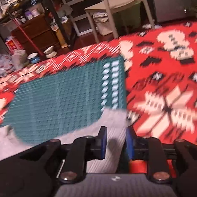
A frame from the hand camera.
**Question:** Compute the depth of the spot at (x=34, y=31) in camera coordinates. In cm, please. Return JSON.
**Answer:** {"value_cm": 156.2}

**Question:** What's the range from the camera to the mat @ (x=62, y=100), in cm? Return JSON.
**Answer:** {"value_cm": 29.9}

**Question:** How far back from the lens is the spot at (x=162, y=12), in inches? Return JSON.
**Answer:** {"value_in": 49.2}

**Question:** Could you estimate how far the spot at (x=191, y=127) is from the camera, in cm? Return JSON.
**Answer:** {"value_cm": 17.1}

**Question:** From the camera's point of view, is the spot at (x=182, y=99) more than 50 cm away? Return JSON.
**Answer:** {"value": false}

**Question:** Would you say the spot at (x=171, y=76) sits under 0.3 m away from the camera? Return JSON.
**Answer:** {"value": true}

